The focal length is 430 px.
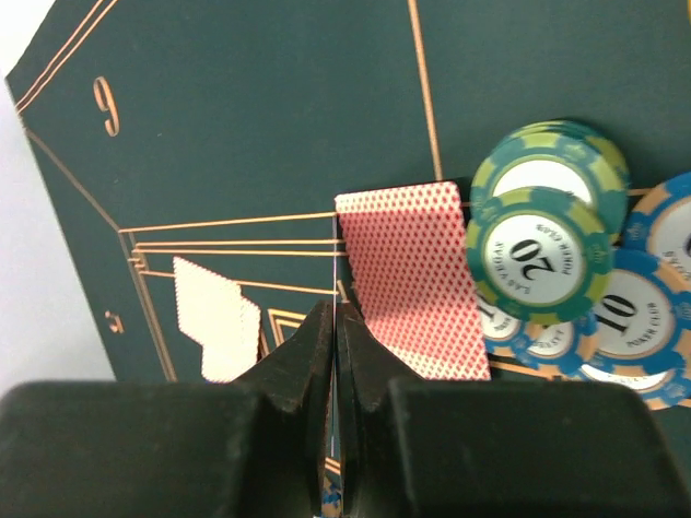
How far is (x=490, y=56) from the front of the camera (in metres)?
0.13

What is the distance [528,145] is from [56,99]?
45.9 centimetres

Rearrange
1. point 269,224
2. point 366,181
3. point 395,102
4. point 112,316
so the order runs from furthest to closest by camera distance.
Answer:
point 112,316, point 269,224, point 366,181, point 395,102

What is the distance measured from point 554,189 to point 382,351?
0.06 metres

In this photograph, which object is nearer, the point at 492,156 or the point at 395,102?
the point at 492,156

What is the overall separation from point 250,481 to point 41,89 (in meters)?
0.53

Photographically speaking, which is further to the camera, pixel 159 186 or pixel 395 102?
pixel 159 186

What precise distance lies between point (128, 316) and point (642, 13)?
48.6 cm

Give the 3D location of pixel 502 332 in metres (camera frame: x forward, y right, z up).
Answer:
(0.150, 0.055, -0.026)

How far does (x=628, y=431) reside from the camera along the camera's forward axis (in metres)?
0.03

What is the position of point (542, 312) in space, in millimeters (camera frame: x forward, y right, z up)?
(121, 56, -15)

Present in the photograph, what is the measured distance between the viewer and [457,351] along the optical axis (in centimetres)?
16.9

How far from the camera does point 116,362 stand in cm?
56.1

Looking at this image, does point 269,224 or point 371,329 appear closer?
point 371,329

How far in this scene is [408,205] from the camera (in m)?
0.16

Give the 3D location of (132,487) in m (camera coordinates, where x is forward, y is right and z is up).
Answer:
(0.029, -0.014, -0.015)

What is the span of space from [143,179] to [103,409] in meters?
0.33

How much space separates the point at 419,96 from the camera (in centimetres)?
15.1

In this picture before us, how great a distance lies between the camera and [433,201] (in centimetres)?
15.3

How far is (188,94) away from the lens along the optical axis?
0.821 feet

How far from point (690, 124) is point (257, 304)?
225 millimetres

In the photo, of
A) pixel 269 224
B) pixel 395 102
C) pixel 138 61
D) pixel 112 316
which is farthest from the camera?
pixel 112 316

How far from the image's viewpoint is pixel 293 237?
22.4 cm
